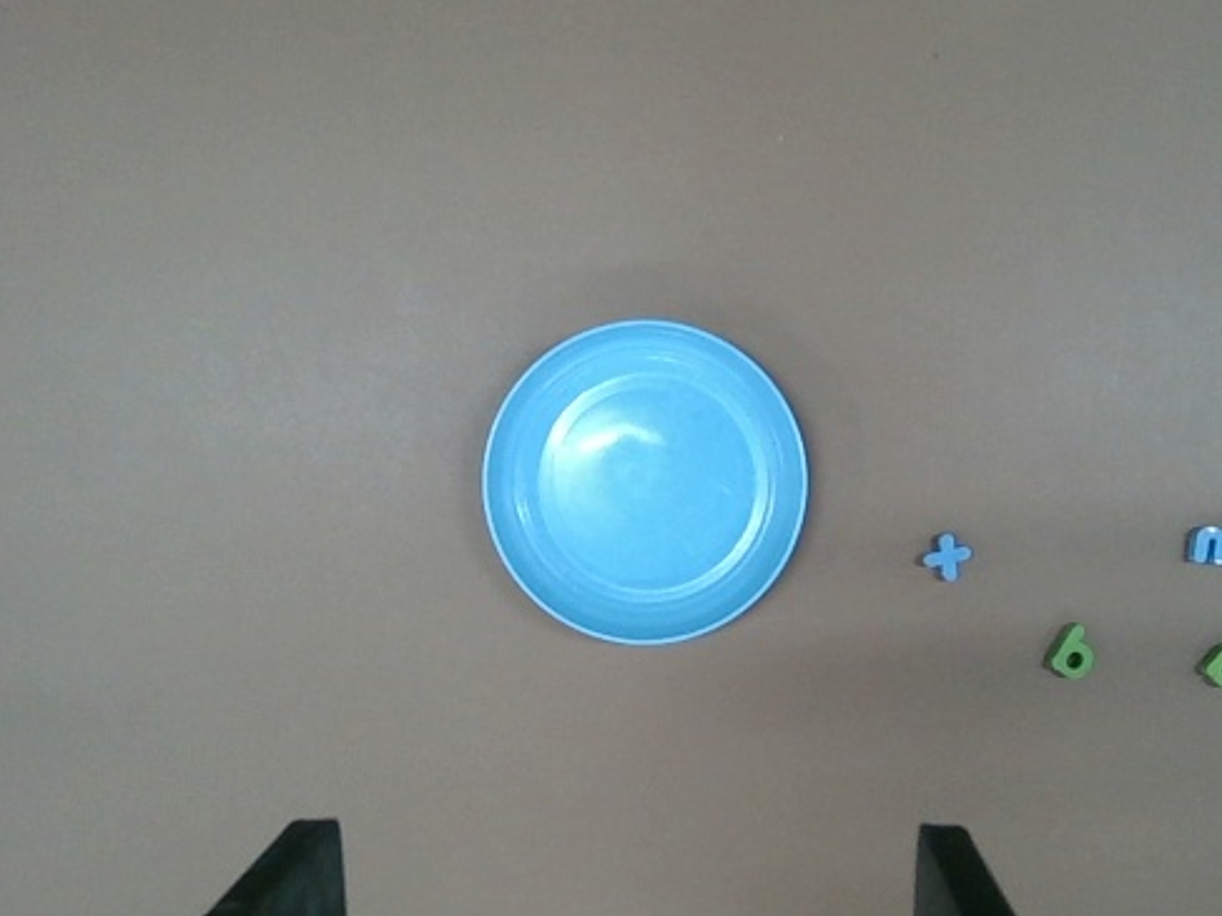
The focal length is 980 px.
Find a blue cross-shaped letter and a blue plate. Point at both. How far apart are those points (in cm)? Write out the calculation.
Blue cross-shaped letter: at (952, 553), depth ≈ 62.5 cm
Blue plate: at (646, 483), depth ≈ 61.8 cm
Gap across the image ≈ 20.1 cm
Depth gap = 62.5 - 61.8 = 0.7 cm
Straight-line distance = sqrt(gap across the image^2 + depth gap^2) = sqrt(20.1^2 + 0.7^2) = 20.1 cm
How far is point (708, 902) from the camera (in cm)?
64.2
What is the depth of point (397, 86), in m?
0.608
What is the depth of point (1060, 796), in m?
0.641
